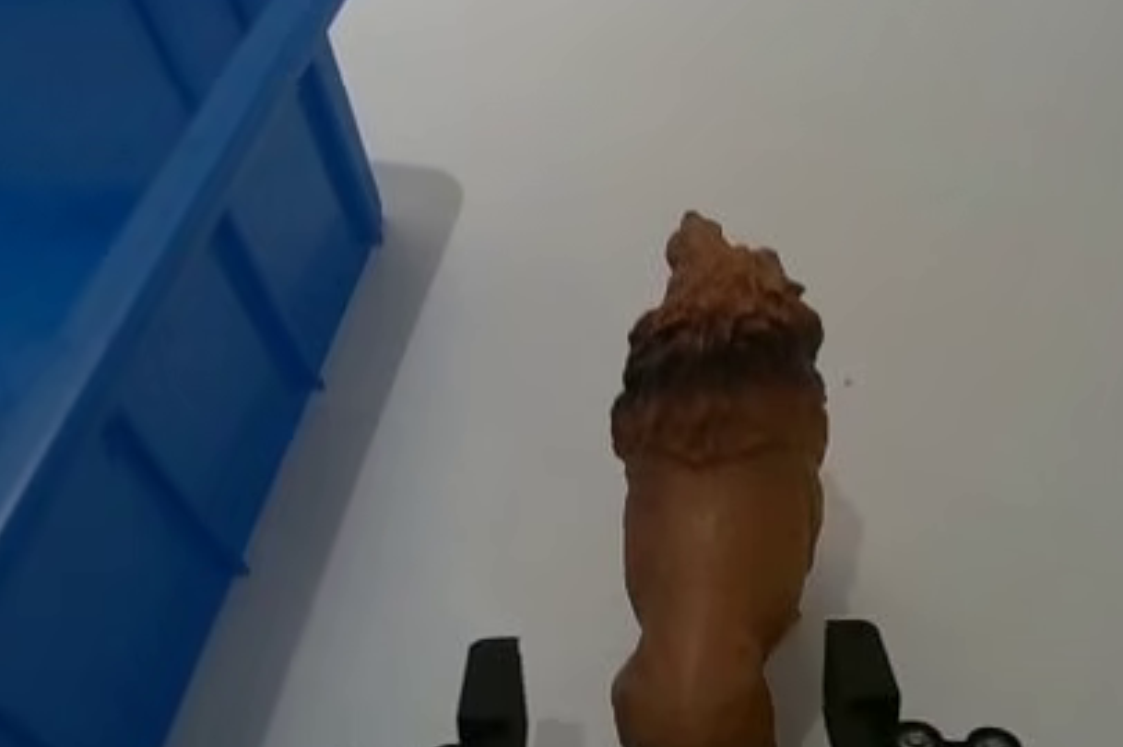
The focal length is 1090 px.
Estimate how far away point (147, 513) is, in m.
0.184
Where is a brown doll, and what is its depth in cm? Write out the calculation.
Location: (717, 416)
Edge pixels: (626, 553), (814, 553)
Apparent size = 814 - 626 = 188 px
Physical size: about 2.8 cm
Depth = focal length * physical size / apparent size = 1090 * 2.8 / 188 = 16.2 cm
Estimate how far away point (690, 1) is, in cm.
33.5
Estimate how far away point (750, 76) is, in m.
0.311
